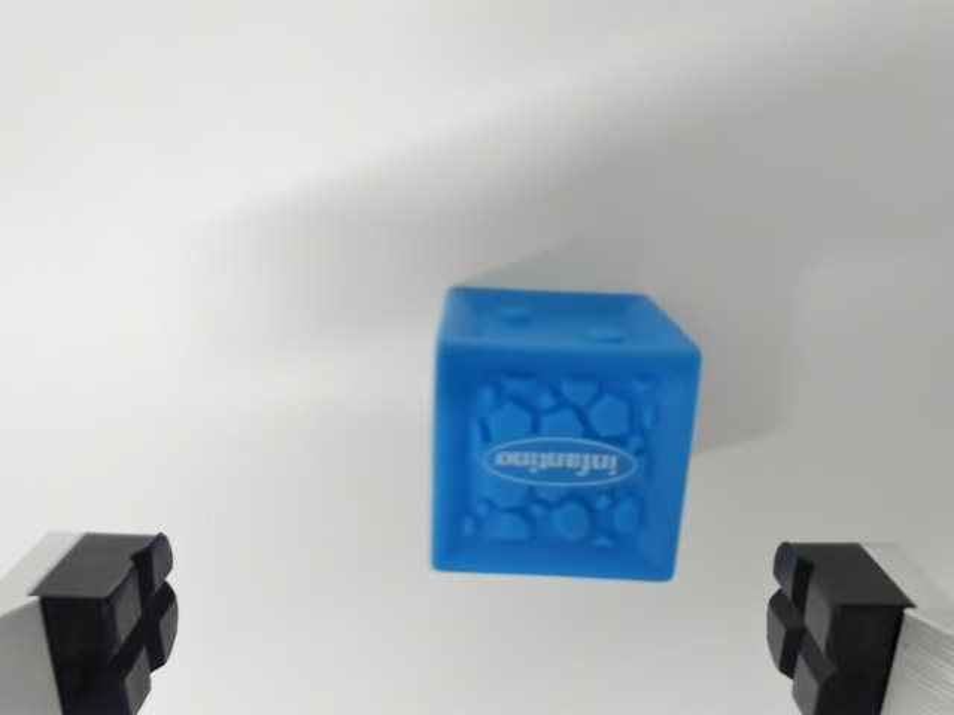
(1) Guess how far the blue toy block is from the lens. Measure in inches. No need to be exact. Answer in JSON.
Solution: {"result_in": 6}
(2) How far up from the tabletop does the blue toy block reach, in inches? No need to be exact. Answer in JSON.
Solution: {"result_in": 2}
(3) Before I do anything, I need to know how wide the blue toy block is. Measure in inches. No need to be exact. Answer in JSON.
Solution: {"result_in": 2}
